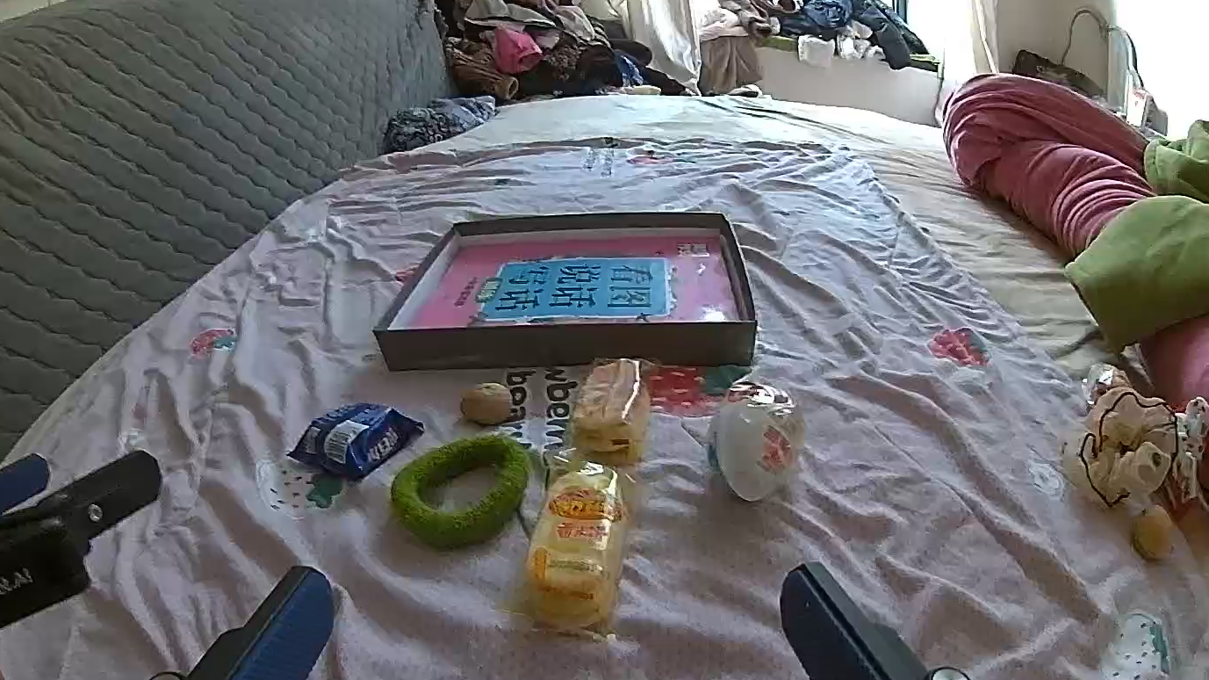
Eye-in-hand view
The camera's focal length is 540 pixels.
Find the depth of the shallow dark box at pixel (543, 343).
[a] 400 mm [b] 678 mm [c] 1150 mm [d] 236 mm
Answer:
a
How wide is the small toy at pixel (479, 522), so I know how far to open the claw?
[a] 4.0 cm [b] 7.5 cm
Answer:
b
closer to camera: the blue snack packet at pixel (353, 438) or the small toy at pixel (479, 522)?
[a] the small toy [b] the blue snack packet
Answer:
a
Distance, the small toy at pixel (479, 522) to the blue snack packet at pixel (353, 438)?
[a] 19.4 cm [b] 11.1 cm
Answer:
b
